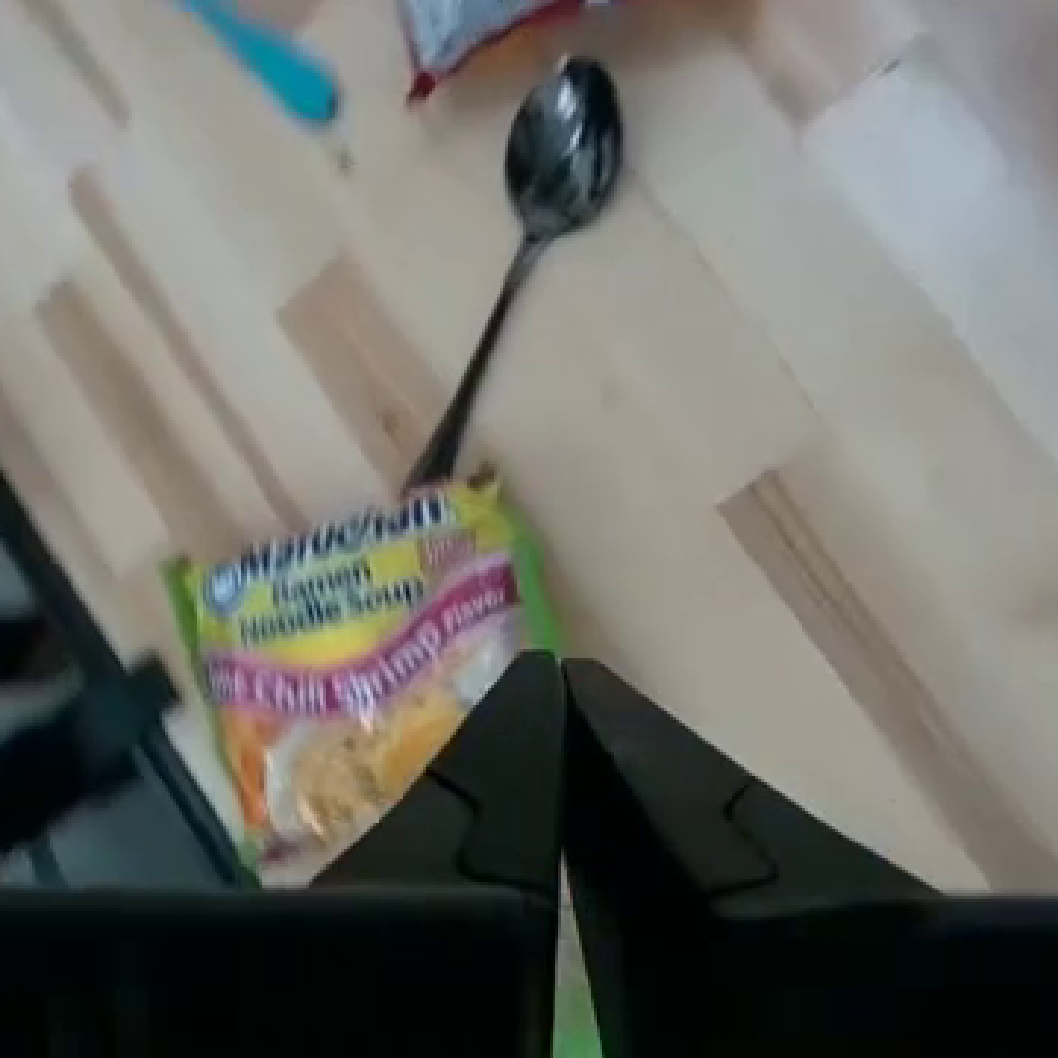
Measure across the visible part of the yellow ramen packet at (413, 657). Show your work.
True span: about 11.8 cm
Edges: (219, 717), (547, 616)
Apparent span = sqrt((547 - 219)^2 + (717 - 616)^2) = 343 px
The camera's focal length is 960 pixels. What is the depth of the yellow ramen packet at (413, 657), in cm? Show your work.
Distance = focal length * true span / apparent span = 960 * 11.8 / 343 = 33.0 cm
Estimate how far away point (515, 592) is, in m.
0.304
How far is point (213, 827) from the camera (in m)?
0.386
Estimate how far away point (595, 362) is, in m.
0.321
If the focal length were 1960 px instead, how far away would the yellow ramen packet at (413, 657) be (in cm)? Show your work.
Distance = focal length * true span / apparent span = 1960 * 11.8 / 343 = 67.4 cm
